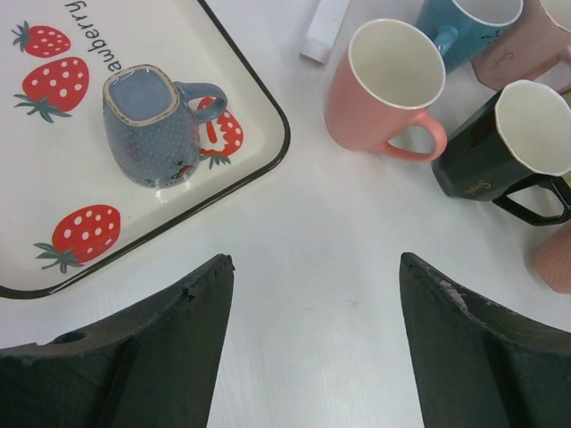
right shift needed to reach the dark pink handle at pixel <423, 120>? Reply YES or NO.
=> YES
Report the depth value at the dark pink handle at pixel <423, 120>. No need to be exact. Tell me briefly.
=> Close to 30 centimeters.
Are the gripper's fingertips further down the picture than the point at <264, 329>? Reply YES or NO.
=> NO.
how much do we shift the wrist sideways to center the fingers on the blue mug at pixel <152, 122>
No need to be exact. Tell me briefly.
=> Looks like 10 centimeters left.
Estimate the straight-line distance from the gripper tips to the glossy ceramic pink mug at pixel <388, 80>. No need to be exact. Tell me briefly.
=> roughly 25 centimeters
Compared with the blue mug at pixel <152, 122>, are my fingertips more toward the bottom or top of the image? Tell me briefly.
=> The fingertips are closer to the bottom edge than the blue mug at pixel <152, 122>.
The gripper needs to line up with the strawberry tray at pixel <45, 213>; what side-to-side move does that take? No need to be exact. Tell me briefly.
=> Maybe 21 centimeters left.
